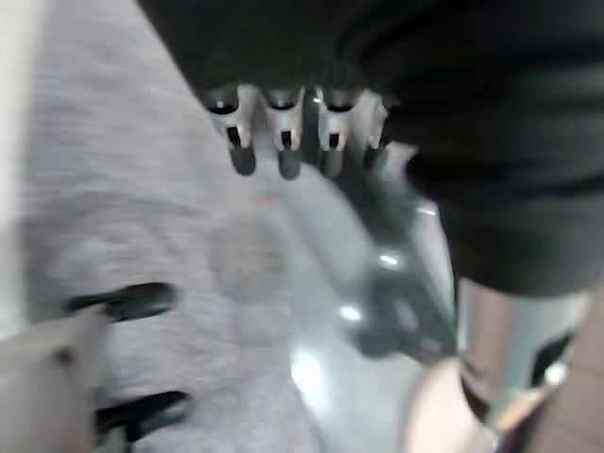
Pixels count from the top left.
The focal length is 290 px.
What's the z-distance of the point at x=142, y=299 from the camera? [cm] Answer in a sentence.
Looking through the camera, the point at x=142, y=299 is about 59 centimeters away.
Is it the point at x=480, y=282 or the point at x=253, y=291 that's farther from the camera? Answer in a sentence.
Out of the point at x=480, y=282 and the point at x=253, y=291, the one further from the camera is the point at x=253, y=291.
What distance is the point at x=213, y=389 from the camera at? [cm] Answer in a sentence.
The point at x=213, y=389 lies at roughly 69 centimeters from the camera.
Next, the distance between the point at x=194, y=315 and the point at x=480, y=282. [cm] Answer in a sentence.
distance from the point at x=194, y=315 to the point at x=480, y=282 is roughly 69 centimeters
Which of the point at x=236, y=327 and the point at x=103, y=231 is the camera farther from? Answer in a sentence.
Of the point at x=236, y=327 and the point at x=103, y=231, the one farther from the camera is the point at x=236, y=327.
What's the as-the-crow-flies distance from the point at x=142, y=299 to the point at x=103, y=231? [cm] Answer in a sentence.
Measured in 3D, the distance from the point at x=142, y=299 to the point at x=103, y=231 is 15 centimeters.
100 centimeters — is the point at x=194, y=315 closer than that to the camera? Answer yes or no.
Yes.
